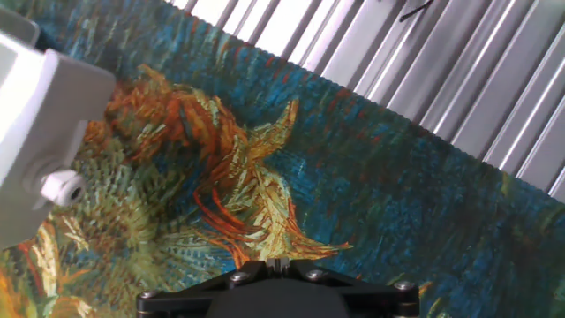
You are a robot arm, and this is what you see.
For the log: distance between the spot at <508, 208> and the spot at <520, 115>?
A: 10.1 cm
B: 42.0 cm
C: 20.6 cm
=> A
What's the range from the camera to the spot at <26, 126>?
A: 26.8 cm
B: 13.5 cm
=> A
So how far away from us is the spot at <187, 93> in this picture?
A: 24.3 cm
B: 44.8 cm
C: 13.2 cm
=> B
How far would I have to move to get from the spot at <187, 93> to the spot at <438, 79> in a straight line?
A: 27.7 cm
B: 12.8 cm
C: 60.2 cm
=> A
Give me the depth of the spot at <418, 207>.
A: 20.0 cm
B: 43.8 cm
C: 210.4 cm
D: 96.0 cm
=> B
